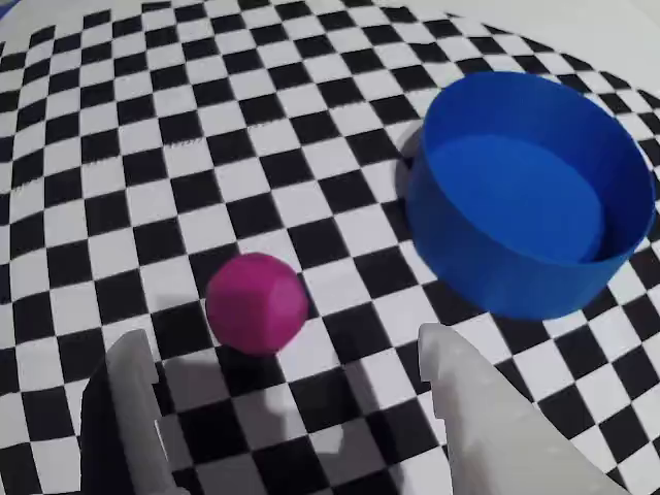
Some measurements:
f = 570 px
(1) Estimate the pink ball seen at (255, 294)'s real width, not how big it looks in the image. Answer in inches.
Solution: 1.3in
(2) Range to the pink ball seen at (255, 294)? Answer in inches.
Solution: 6.8in
